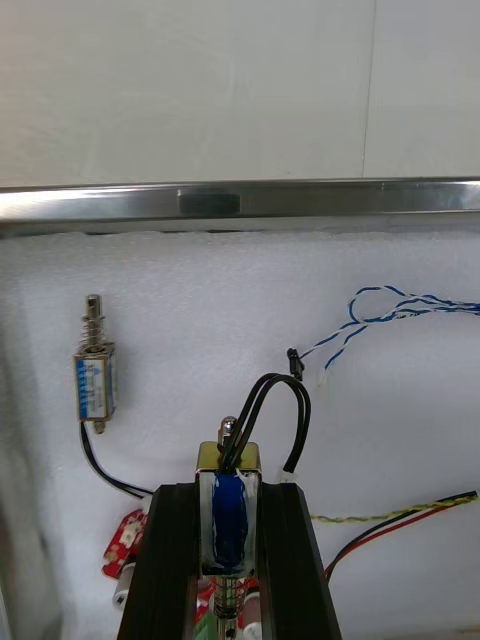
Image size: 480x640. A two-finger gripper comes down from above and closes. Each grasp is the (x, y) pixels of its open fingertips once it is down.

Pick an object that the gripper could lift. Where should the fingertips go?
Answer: [[57, 357], [141, 350]]

